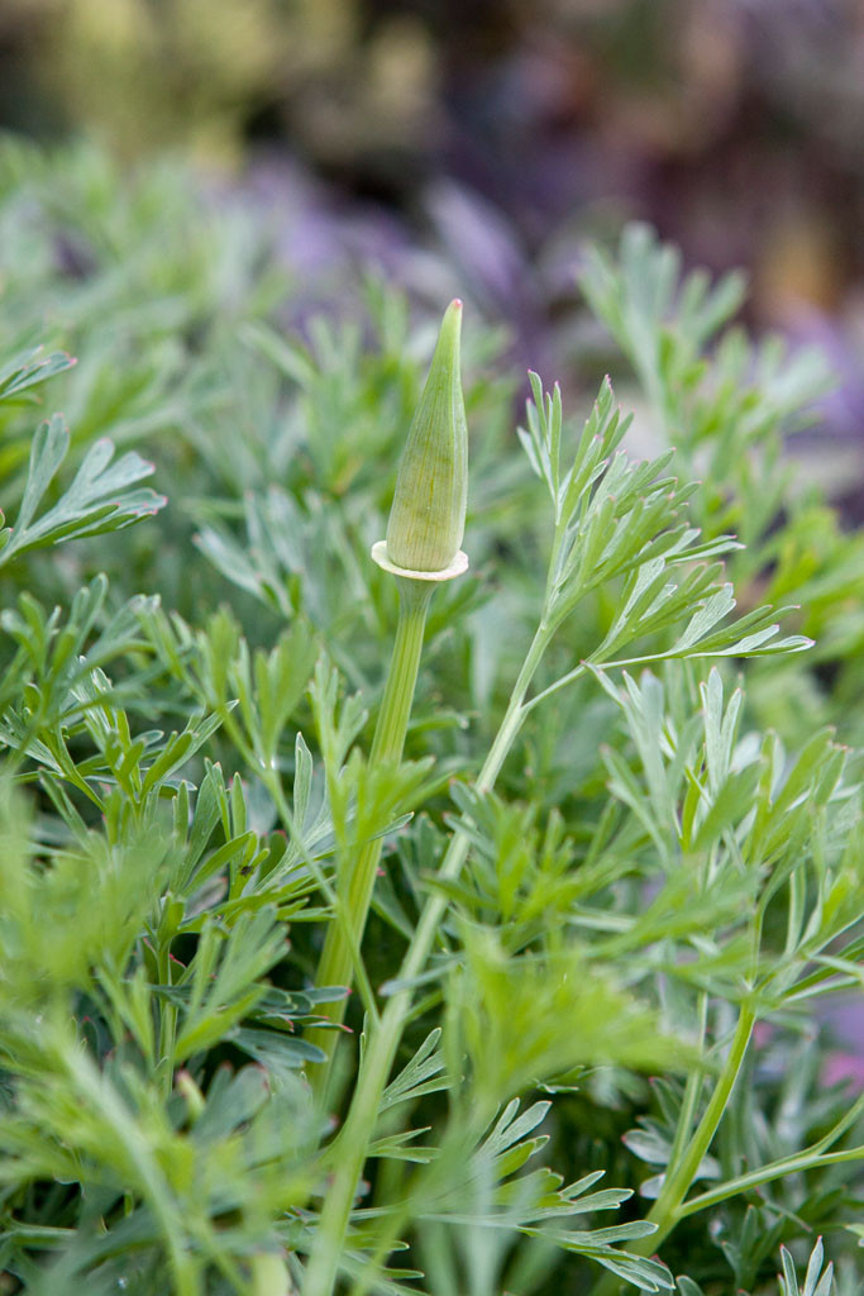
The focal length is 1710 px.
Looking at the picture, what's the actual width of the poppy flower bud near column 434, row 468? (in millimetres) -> Roughly 7mm
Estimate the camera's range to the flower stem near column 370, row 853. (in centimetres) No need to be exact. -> Roughly 18cm
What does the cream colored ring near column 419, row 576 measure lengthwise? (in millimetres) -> Roughly 10mm
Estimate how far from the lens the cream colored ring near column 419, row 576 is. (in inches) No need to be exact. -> Roughly 7in
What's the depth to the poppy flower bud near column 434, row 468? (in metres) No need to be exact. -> Roughly 0.18m
